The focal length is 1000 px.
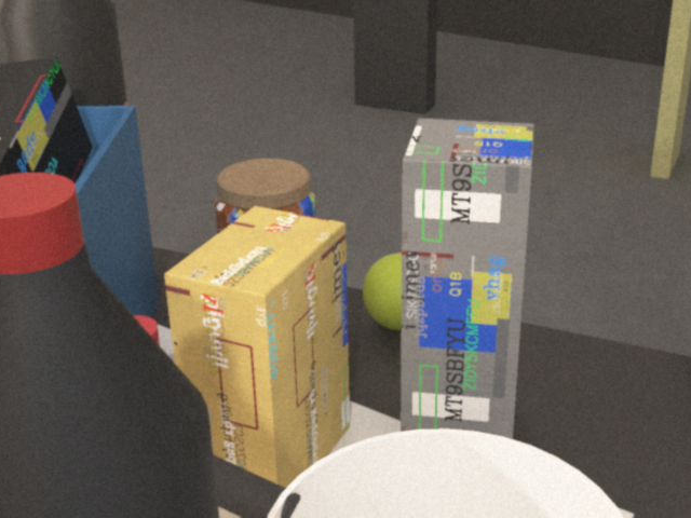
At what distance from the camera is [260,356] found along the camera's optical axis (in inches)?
21.80

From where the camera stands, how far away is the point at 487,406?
0.628 m

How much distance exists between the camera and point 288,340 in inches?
22.45

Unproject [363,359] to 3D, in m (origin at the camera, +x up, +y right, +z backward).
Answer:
(-0.077, 0.014, -0.762)

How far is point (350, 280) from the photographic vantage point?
228.5 cm

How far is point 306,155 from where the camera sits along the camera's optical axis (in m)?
2.978

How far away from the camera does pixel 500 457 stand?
0.520 m

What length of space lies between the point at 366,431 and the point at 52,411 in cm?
43.2

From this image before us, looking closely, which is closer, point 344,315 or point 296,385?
point 296,385

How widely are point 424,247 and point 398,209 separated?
2.043 metres

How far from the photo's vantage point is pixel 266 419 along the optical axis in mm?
573

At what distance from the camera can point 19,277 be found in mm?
261

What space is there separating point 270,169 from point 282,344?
239 millimetres

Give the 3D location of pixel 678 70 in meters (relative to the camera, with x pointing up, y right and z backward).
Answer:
(0.501, 0.886, -2.628)

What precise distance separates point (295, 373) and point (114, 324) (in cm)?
31.2

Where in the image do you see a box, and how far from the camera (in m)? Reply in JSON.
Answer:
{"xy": [463, 273], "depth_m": 0.589}

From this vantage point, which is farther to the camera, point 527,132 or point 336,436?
point 336,436
